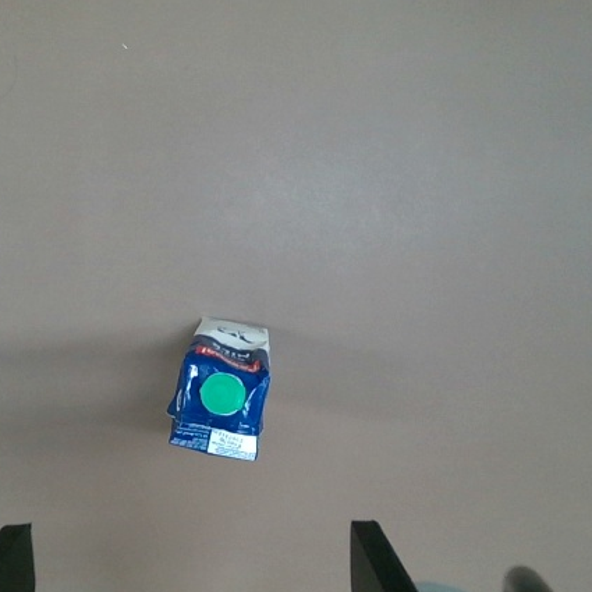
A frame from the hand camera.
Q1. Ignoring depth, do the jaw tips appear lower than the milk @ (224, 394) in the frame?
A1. Yes

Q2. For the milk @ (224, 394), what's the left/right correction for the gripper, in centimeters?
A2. Right by 1.1 cm

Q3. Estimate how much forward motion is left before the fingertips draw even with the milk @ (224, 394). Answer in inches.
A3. 9.7 in

